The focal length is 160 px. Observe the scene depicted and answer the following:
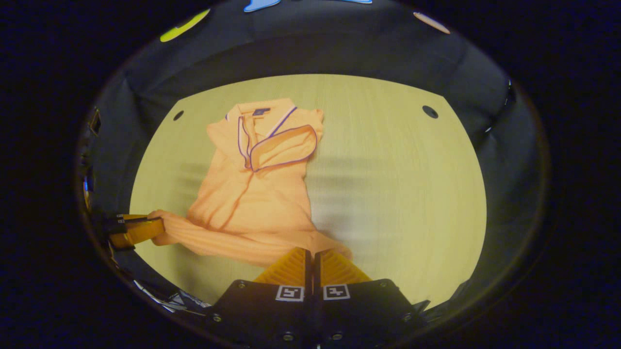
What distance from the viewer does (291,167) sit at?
256 millimetres

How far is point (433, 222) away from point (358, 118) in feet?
0.922

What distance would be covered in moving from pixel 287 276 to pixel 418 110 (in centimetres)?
48.0

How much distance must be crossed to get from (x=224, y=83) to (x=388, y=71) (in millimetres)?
591

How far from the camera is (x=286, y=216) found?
0.744ft

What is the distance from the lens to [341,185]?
246 millimetres

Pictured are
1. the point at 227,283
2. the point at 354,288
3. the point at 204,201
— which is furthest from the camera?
the point at 204,201

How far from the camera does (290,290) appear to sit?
64 millimetres

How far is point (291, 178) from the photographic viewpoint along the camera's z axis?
248 millimetres

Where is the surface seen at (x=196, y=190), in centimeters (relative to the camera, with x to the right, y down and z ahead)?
(-23.6, 2.7, 25.4)

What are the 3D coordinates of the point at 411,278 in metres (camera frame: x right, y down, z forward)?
(0.169, 0.192, 0.166)

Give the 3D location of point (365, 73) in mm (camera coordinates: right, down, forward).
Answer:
(175, -387, 373)

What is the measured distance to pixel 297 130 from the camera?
253 mm

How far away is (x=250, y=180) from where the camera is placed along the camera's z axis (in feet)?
0.839

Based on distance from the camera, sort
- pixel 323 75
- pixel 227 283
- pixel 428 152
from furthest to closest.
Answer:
pixel 323 75
pixel 428 152
pixel 227 283

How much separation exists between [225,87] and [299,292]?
2.171 feet

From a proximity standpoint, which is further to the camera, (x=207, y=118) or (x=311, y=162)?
(x=207, y=118)

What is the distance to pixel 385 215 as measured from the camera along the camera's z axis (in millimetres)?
219

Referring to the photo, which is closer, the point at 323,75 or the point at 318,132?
the point at 318,132

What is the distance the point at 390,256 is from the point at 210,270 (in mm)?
308

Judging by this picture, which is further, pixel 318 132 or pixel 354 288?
pixel 318 132

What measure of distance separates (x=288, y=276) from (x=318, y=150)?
0.235 metres

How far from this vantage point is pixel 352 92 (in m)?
0.345
